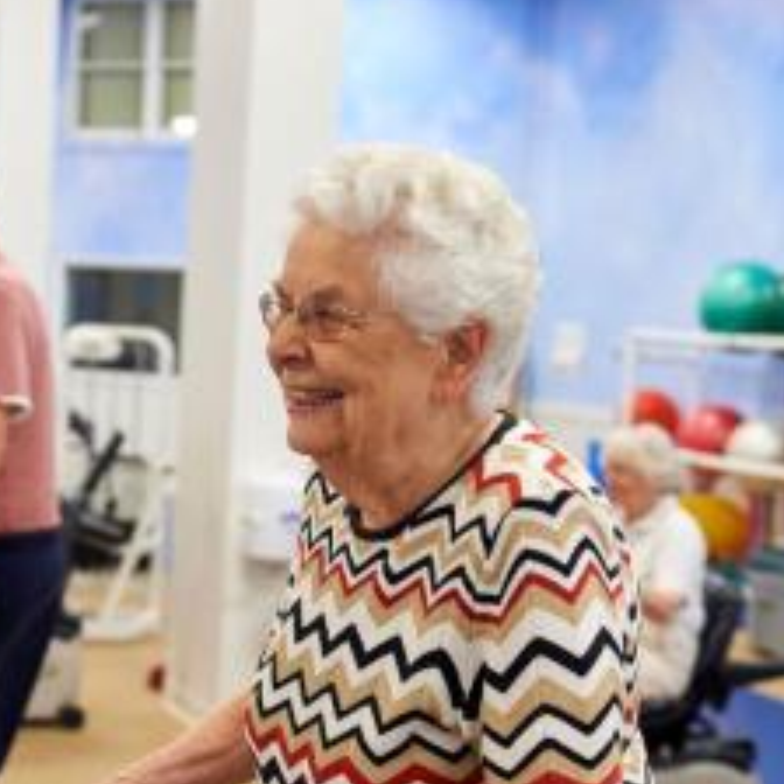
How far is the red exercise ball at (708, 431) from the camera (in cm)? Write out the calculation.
Endpoints: (680, 421), (742, 421)
Physical size ≈ 30.7 cm
Size in the image = 742 - 680 = 62 px
Focal length ≈ 1900 px
Distance from the camera = focal length × physical size / size in the image = 1900 × 30.7 / 62 = 940.8 cm
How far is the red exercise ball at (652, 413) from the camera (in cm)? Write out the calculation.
Endpoints: (630, 402), (681, 418)
Physical size ≈ 27.8 cm
Size in the image = √((681 - 630)² + (418 - 402)²) = 53 px
Distance from the camera = focal length × physical size / size in the image = 1900 × 27.8 / 53 = 996.6 cm
